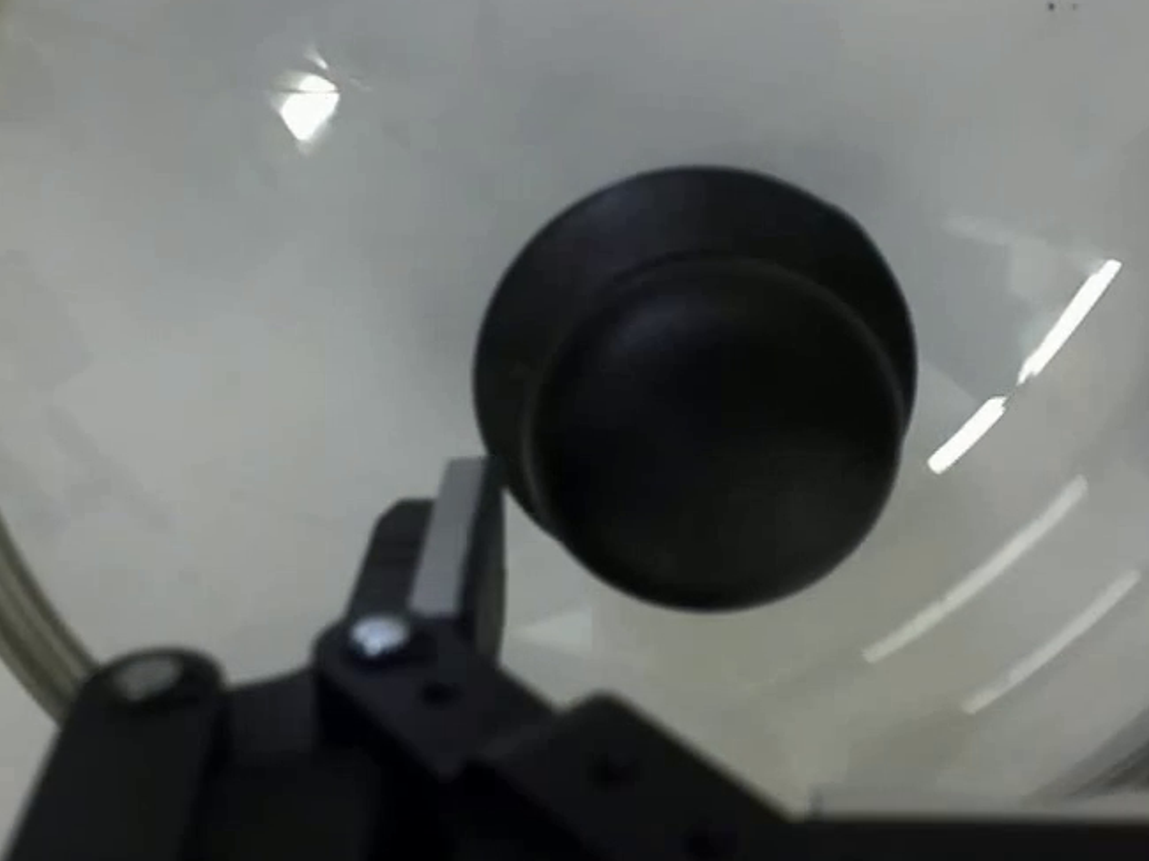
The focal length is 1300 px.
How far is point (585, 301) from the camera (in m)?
0.168
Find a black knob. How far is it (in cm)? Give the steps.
Location: (699, 333)
Edges: (646, 598), (739, 171)
Size in pixels = √((739 − 646)² + (598 − 171)²) = 437 px
True size ≈ 6.0 cm
Depth = focal length × true size / size in pixels = 1300 × 6.0 / 437 = 17.8 cm
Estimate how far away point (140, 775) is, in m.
0.096
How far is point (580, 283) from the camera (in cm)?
17.1
